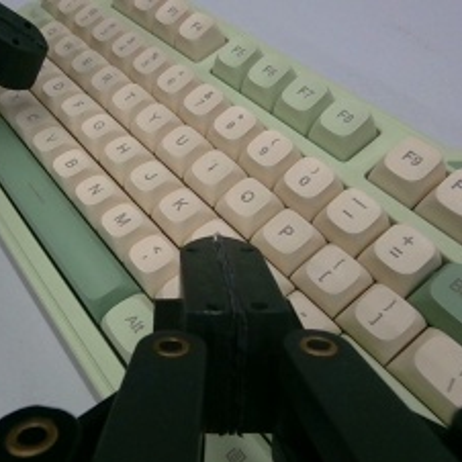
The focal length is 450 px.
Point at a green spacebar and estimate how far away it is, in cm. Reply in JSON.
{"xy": [101, 281], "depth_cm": 14.7}
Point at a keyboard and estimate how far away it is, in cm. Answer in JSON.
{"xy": [176, 137], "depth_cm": 17.4}
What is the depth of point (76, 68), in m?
0.21
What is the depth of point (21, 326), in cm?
17.4
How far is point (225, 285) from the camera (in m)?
0.09
